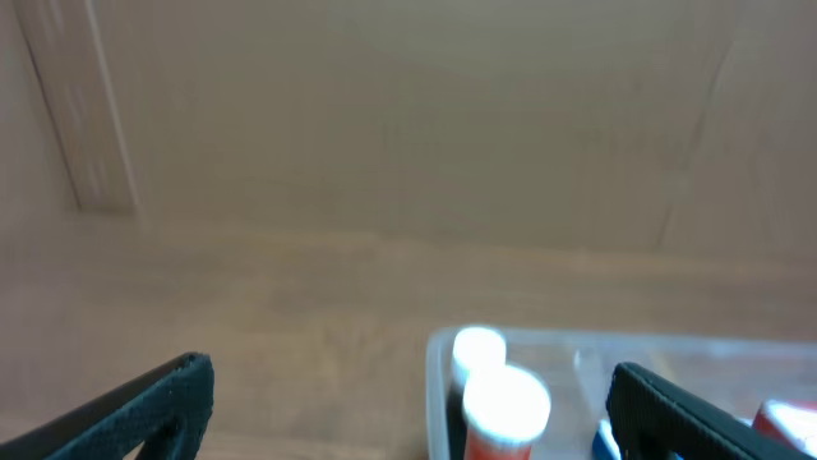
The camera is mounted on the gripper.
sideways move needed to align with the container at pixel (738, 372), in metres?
Measured left/right from the fingertips, the container at pixel (738, 372) sits 0.315 m to the right.

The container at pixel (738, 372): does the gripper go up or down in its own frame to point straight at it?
For pointing at the container at pixel (738, 372), the required vertical shift in the end effector's frame is down.

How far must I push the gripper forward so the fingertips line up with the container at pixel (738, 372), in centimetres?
The gripper's remaining advance to be level with the container at pixel (738, 372) is 22.4 cm.

